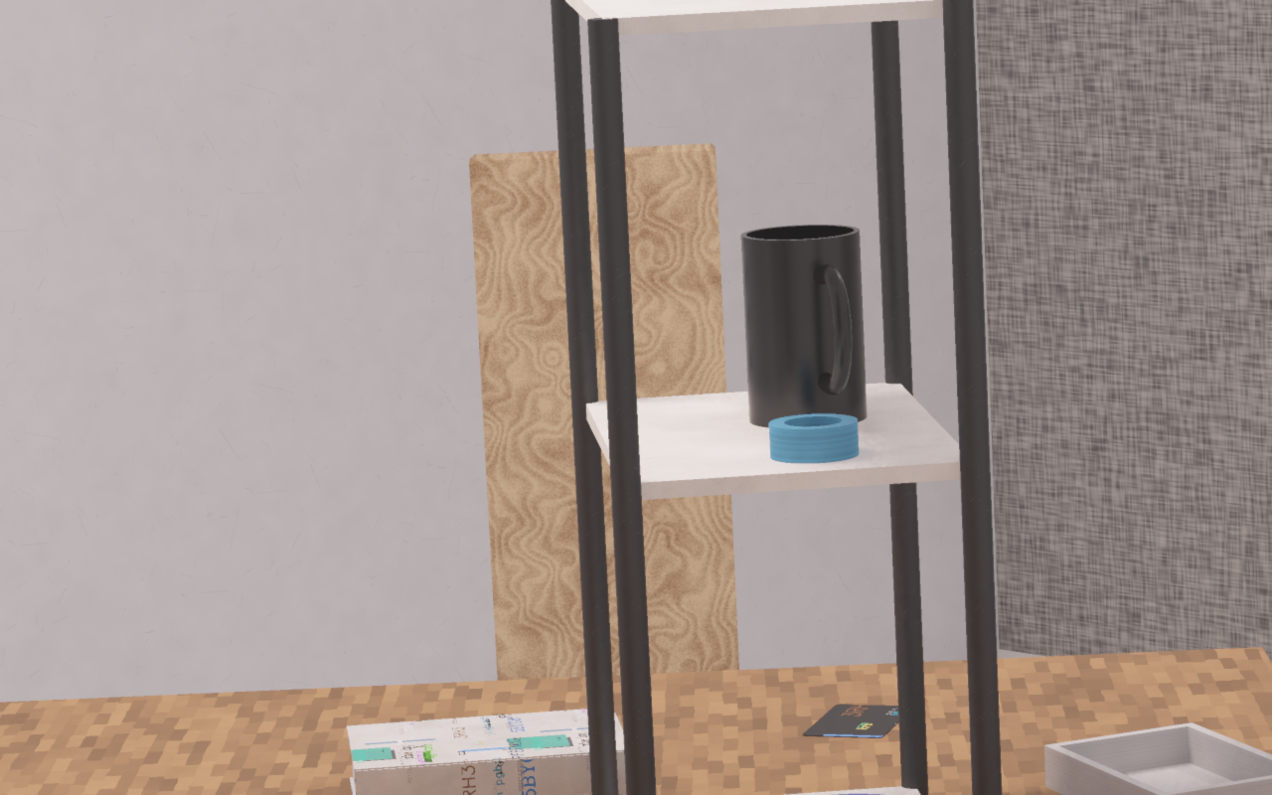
Operator: distance camera the card seen at (856, 721)
[m] Return JSON.
Robot: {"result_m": 2.9}
Operator: distance camera the mug seen at (803, 322)
[m] Return JSON.
Robot: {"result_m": 2.5}
Operator: distance camera the point at (591, 659)
[m] Return JSON.
Robot: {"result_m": 2.7}
Operator: distance camera the point at (988, 723)
[m] Return JSON.
Robot: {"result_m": 2.4}
Operator: distance camera the point at (907, 304)
[m] Return JSON.
Robot: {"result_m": 2.7}
Operator: distance camera the point at (1135, 768)
[m] Return JSON.
Robot: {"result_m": 2.8}
